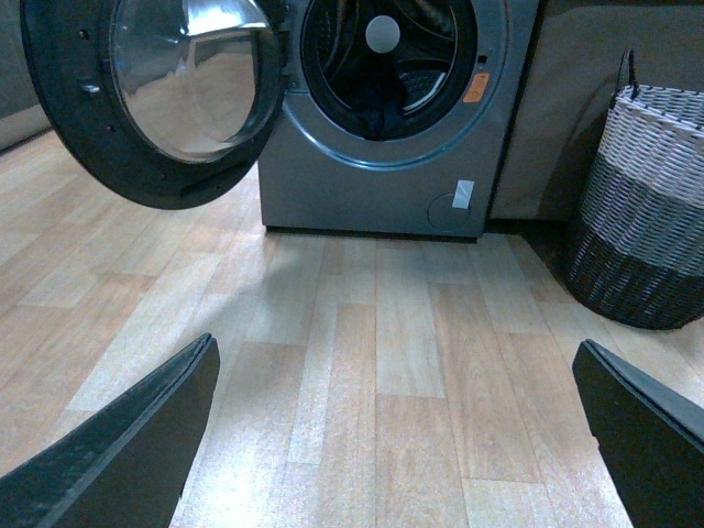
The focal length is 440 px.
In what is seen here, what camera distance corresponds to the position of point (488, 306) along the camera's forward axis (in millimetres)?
1026

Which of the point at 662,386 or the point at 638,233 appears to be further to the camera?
the point at 638,233

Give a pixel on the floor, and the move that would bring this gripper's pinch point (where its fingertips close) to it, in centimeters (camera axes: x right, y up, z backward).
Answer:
(363, 363), offset (1.3, -16.1, -74.4)

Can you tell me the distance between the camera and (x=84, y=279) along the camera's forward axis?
1.000m

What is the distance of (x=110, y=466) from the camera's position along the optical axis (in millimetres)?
64

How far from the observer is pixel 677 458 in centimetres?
7.4

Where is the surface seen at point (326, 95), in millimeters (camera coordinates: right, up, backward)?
(-58, 404, -1008)

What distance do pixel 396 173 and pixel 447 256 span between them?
0.270 meters

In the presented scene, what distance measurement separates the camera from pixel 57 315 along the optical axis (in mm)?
898

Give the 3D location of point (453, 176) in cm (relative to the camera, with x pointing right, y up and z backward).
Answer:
(26.1, 24.0, -112.0)

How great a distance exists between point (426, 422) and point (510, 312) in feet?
1.307

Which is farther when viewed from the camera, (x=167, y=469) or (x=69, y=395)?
(x=69, y=395)

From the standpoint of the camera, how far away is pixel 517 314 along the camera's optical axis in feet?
3.311

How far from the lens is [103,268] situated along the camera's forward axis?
1.042m

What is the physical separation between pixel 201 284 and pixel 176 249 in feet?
0.582

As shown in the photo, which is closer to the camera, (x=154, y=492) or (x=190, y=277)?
(x=154, y=492)

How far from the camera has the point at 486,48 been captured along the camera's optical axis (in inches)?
36.85

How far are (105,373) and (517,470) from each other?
2.351ft

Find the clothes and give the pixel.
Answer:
(374,117)
